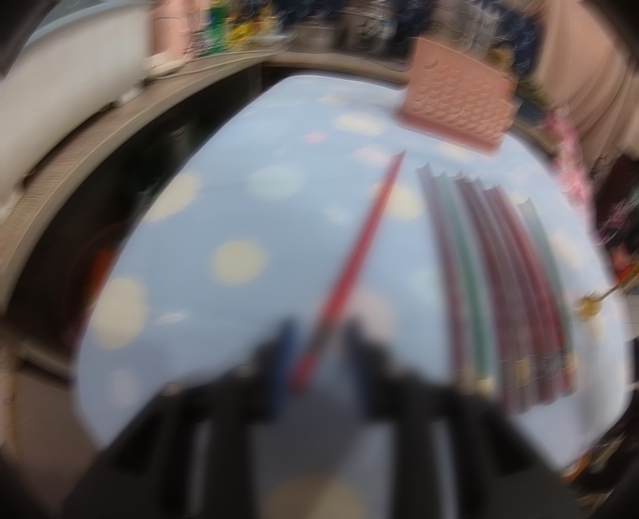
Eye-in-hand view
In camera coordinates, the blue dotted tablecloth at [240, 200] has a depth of 17.8 cm.
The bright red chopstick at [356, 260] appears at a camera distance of 15.4 cm.
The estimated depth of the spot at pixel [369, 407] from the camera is 6.6 cm.
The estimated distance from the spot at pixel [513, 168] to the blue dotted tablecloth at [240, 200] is 41.1 cm.
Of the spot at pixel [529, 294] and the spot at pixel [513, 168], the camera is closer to the spot at pixel [529, 294].
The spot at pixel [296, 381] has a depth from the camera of 11.0 cm.
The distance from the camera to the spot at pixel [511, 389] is 10.6 cm.
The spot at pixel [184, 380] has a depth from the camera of 10.2 cm.
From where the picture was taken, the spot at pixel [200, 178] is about 19.2 cm away.
